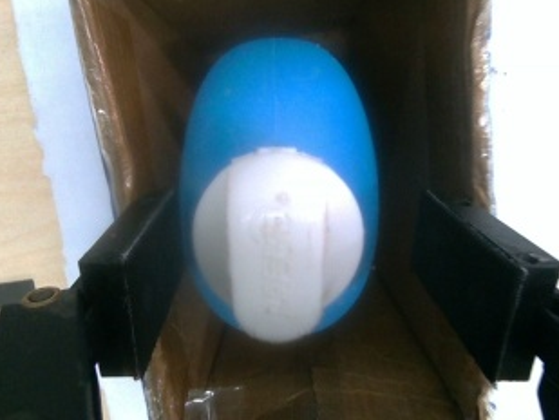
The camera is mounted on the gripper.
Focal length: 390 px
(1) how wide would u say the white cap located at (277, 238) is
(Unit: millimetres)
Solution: Around 31mm.
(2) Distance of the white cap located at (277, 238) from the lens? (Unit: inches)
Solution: Around 3in.
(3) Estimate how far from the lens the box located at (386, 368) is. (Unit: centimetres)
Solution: Around 15cm.
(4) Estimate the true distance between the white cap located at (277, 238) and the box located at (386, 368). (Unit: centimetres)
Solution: Around 11cm.
